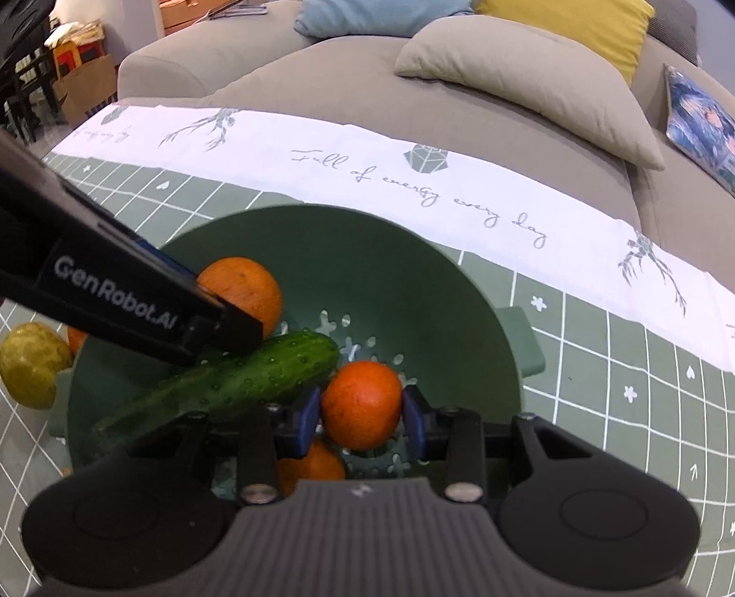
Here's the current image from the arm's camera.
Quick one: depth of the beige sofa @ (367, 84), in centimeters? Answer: 46.3 centimeters or so.
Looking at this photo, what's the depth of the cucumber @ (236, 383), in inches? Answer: It's roughly 5.7 inches from the lens.
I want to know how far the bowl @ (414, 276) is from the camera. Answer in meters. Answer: Estimated at 0.179 meters.
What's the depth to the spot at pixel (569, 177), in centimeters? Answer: It's roughly 36.8 centimeters from the lens.
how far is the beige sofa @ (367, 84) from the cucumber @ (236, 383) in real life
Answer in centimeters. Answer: Best guess: 48.7 centimeters.
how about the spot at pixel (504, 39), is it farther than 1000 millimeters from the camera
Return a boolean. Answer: false
